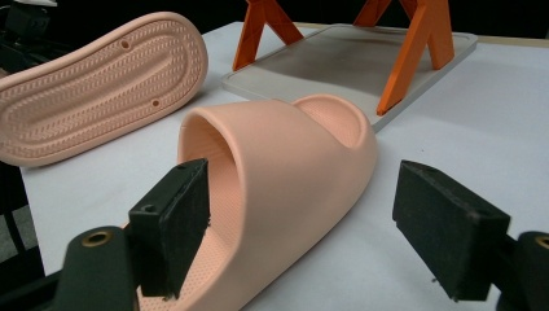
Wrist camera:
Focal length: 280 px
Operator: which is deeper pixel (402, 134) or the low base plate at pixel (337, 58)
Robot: The low base plate at pixel (337, 58).
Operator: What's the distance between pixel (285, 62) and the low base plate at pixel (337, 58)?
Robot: 72 millimeters.
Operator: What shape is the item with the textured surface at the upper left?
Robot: It is a long shape with a rounded end.
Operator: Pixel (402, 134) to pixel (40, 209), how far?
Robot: 335 millimeters.
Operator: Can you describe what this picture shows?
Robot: A pair of pinkish slide sandals sits on a white table, with dark gripper fingers in front and a grey plate with orange legs behind.
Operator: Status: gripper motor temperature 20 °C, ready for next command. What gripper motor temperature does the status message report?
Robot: The gripper motor temperature is 20 °C.
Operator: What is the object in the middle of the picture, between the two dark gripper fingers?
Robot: A pinkish slide sandal
